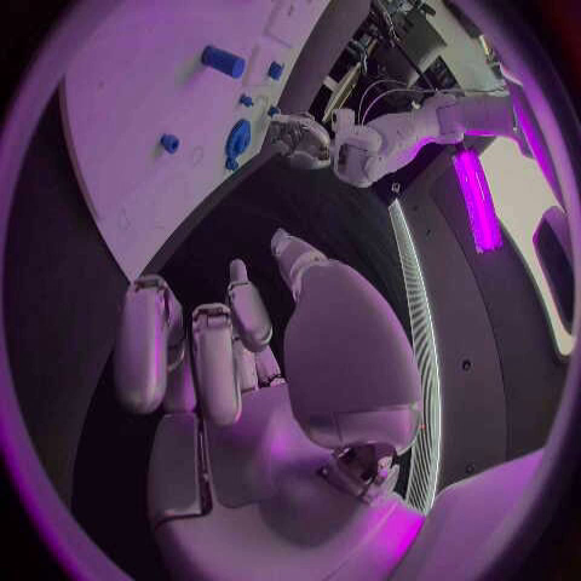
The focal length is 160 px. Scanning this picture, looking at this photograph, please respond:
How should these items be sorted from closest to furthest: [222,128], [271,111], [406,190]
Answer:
[222,128] < [271,111] < [406,190]

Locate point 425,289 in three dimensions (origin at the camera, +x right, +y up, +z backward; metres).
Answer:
(1.298, 0.007, -1.189)

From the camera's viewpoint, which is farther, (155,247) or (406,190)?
(406,190)

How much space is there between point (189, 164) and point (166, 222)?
0.072 metres

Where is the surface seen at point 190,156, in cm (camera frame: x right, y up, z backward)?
(-12.1, 13.7, -15.9)

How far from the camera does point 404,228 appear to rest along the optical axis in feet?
5.654

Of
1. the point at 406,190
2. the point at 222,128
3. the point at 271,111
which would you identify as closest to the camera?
the point at 222,128

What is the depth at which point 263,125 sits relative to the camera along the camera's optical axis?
289 mm

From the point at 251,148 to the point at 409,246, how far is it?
6.452ft

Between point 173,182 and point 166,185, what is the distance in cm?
1.2

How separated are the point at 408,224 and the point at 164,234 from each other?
242.7cm

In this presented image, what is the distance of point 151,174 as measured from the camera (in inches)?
4.56

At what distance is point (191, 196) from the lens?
0.217 m

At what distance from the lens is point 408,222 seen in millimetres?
1729

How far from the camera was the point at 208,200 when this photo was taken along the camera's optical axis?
288 millimetres

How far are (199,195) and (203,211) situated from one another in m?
0.064

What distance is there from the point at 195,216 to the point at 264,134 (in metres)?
0.235

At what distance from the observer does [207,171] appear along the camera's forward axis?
217 mm

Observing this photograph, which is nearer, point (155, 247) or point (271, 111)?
point (155, 247)

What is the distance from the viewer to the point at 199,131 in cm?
14.4

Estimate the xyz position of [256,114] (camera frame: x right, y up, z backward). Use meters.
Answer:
(-0.056, 0.266, -0.234)

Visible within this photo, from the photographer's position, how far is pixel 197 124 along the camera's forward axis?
0.436 ft
